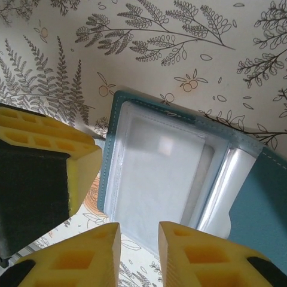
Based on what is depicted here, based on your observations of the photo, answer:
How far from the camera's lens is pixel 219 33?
120 mm

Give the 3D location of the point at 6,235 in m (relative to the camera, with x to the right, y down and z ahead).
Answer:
(-0.061, 0.041, 0.102)

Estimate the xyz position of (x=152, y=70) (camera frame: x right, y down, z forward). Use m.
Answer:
(0.006, -0.045, 0.145)

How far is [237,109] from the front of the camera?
0.411 ft

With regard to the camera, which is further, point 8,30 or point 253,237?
point 8,30

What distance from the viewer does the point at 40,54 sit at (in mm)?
193

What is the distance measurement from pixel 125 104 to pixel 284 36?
9.2 centimetres

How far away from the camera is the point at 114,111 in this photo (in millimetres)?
163

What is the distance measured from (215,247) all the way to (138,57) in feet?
0.386

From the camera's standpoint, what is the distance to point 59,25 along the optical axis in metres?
0.174

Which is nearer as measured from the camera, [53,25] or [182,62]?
[182,62]

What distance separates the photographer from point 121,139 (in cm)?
15.9

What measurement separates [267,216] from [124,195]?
0.309 feet

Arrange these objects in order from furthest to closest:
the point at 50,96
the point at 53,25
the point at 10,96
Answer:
the point at 10,96
the point at 50,96
the point at 53,25

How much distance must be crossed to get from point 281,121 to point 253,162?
0.080 ft

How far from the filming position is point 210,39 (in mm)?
123

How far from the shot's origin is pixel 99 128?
18.0 centimetres

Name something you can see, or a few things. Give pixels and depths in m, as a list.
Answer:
- teal bifold (284, 209): 0.105 m
